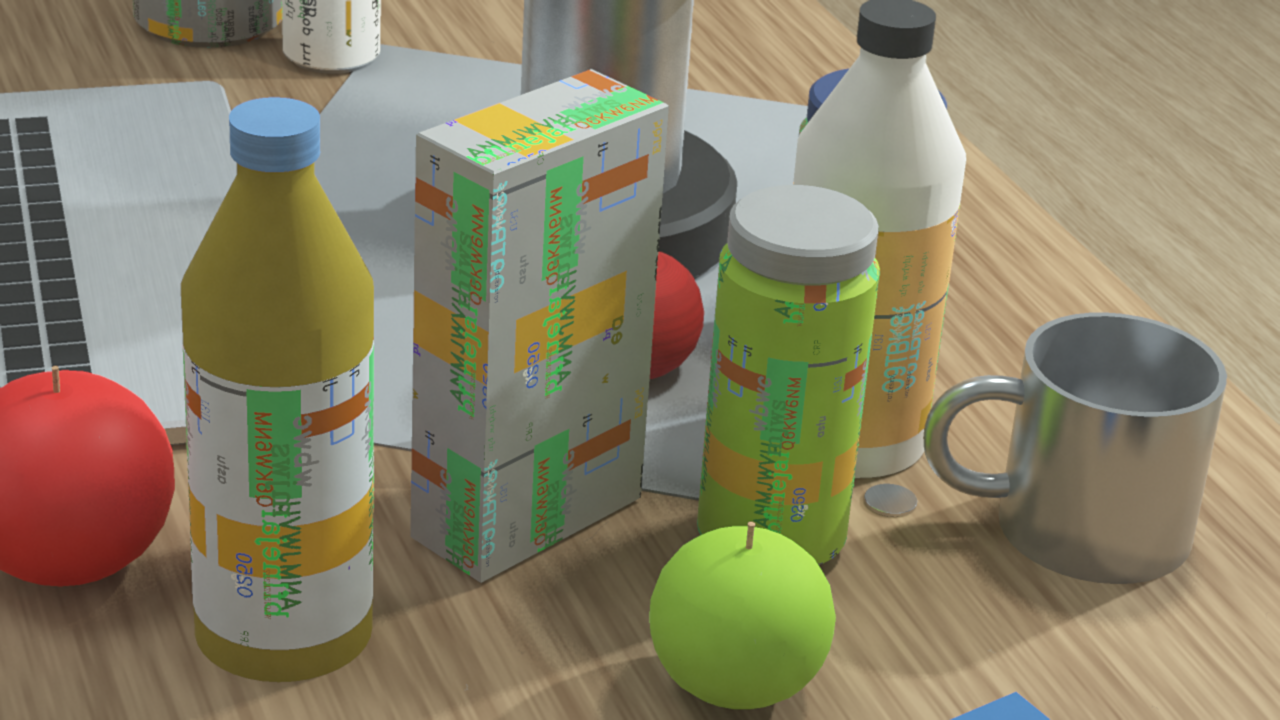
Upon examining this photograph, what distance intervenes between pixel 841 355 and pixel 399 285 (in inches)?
11.84

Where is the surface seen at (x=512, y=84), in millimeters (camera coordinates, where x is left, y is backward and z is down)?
(69, -1362, -150)

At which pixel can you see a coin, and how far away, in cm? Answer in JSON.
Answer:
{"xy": [890, 500], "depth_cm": 103.3}

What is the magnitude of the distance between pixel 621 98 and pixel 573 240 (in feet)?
0.188

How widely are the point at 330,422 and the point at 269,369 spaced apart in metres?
0.032

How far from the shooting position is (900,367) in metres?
1.023

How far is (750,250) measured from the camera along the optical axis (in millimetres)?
916

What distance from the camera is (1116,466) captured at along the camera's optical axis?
96.7 centimetres

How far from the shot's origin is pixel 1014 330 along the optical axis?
45.88 inches

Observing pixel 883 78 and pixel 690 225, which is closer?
pixel 883 78

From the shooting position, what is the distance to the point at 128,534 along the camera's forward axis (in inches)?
36.46

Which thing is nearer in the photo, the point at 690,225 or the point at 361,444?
the point at 361,444

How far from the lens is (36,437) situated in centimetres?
91.1

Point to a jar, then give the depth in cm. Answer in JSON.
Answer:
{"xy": [789, 366], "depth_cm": 92.9}

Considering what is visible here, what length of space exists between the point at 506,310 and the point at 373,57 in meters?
0.489

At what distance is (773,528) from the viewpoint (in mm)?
966

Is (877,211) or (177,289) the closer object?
(877,211)

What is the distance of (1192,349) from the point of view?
1.008 meters

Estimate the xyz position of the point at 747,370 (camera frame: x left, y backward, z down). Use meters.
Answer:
(-0.040, -0.936, 0.004)
